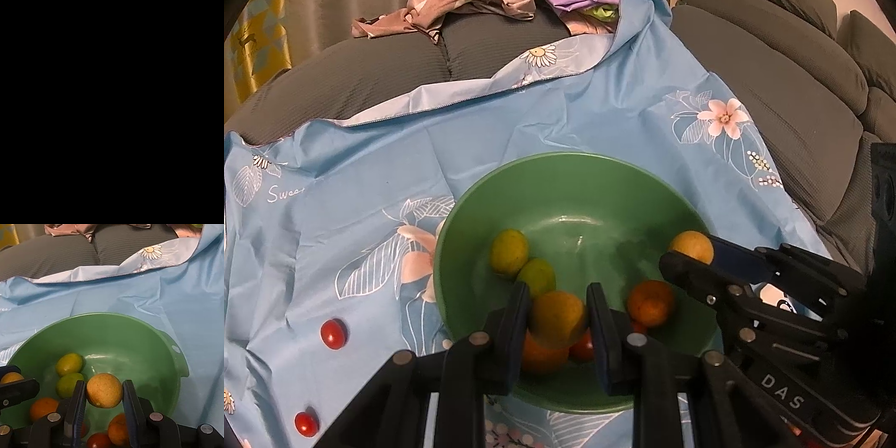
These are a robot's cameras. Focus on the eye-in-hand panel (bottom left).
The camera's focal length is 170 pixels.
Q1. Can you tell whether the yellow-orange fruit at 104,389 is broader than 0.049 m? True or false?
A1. False.

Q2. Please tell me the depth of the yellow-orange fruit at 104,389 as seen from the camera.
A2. Roughly 0.106 m from the viewpoint.

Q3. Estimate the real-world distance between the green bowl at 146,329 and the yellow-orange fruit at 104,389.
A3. It comes to 0.124 m.

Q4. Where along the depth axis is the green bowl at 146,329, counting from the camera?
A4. Looks like 0.207 m.

